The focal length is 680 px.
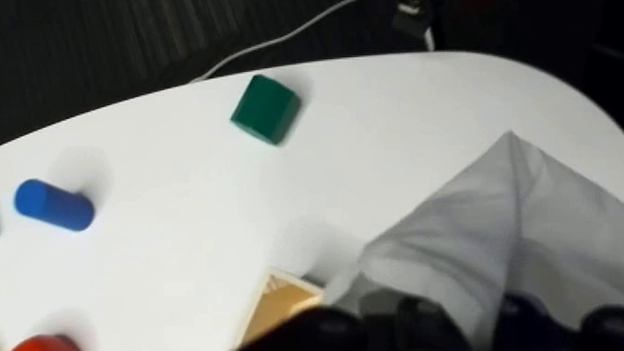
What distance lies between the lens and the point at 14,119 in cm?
176.8

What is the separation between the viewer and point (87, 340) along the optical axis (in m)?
0.533

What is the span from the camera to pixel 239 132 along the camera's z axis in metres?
0.539

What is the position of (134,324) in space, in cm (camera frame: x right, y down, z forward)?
(-13.9, 11.7, 52.3)

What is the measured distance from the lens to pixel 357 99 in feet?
1.685

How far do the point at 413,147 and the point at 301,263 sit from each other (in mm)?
117

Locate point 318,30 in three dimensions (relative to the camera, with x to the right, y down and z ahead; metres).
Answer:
(0.014, -0.323, 1.529)

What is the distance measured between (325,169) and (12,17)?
5.449 ft

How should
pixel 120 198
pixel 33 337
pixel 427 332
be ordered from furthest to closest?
1. pixel 120 198
2. pixel 33 337
3. pixel 427 332

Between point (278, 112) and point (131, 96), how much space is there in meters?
1.246

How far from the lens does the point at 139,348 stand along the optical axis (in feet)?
1.692

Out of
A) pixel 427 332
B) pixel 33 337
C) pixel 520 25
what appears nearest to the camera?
pixel 427 332

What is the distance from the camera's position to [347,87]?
1.699 feet

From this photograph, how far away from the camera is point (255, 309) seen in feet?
1.420

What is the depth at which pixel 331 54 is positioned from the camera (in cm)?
149.2

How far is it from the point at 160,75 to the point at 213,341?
4.114ft

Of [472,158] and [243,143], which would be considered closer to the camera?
[472,158]

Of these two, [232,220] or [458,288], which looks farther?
[232,220]

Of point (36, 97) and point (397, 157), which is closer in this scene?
point (397, 157)

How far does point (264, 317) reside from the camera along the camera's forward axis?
0.443m

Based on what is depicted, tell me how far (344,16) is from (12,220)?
3.479 ft

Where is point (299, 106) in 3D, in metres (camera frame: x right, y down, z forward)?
(-0.010, -0.053, 0.525)

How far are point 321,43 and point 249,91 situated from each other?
103.4 centimetres
